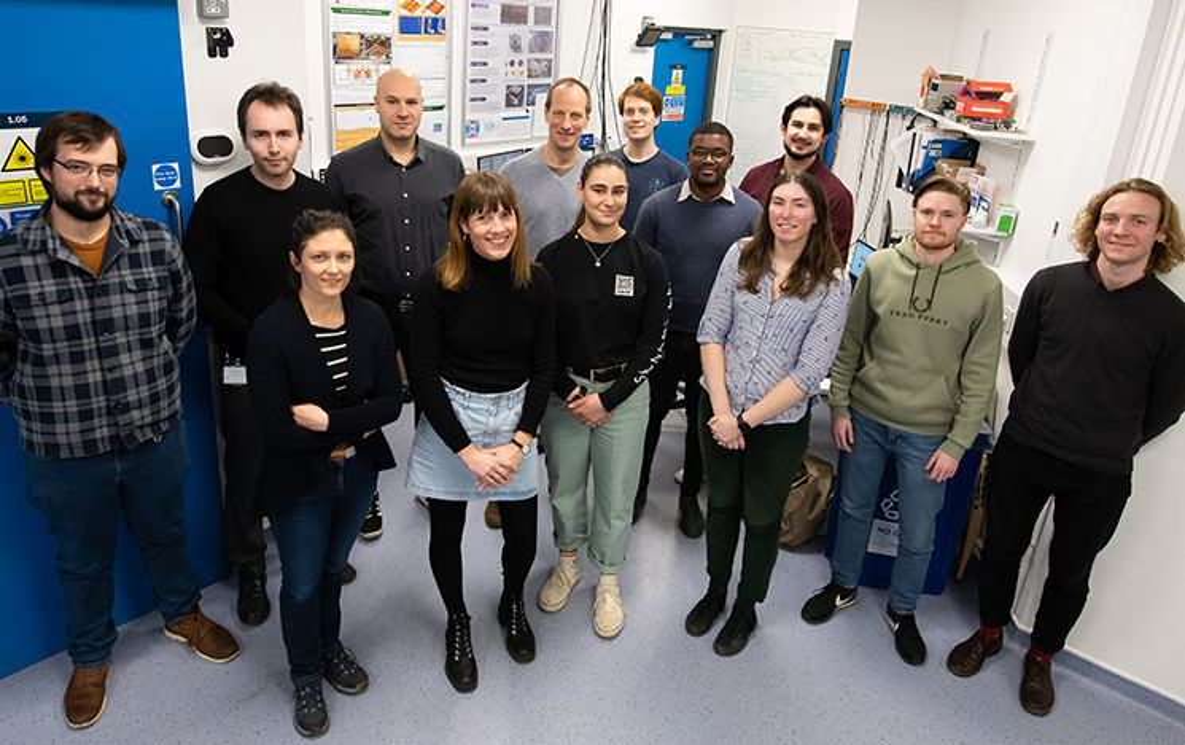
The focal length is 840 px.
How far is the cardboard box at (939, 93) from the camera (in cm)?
404.3
